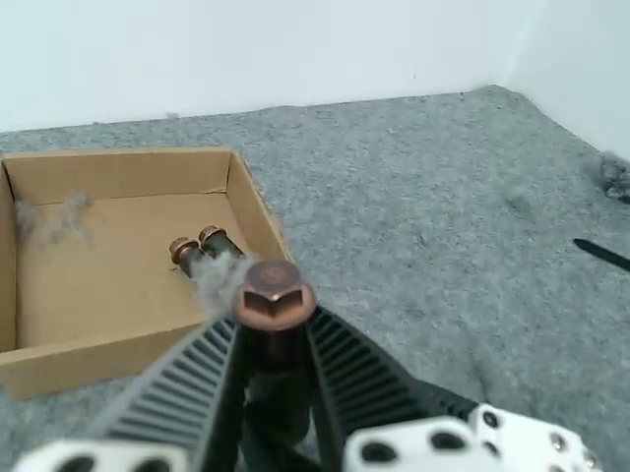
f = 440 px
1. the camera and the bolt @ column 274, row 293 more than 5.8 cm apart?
yes
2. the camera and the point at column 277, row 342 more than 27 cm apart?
no
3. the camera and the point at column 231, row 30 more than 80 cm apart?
no
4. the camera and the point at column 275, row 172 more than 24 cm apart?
yes
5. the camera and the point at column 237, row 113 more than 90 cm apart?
no
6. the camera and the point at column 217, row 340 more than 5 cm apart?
yes
